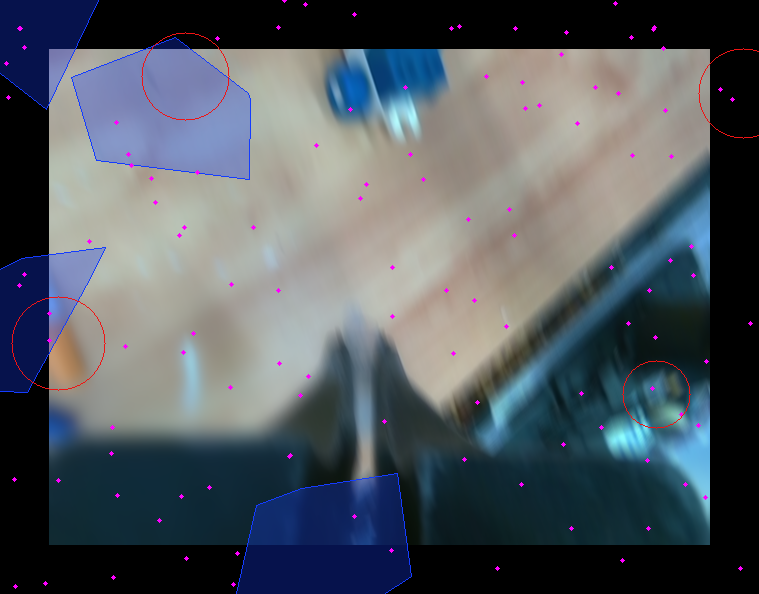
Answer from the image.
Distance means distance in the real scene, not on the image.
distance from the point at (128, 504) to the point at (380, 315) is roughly 235 millimetres
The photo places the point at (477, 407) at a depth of 310 millimetres.
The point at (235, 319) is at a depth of 228 millimetres.
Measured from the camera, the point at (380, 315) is 265 millimetres away.
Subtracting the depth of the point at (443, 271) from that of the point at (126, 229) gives -79 millimetres.
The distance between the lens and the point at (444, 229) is 287 millimetres.
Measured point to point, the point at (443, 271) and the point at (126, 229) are 178 millimetres apart.
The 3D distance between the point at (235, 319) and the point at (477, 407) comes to 176 millimetres.
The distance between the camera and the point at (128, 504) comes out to 31 millimetres.
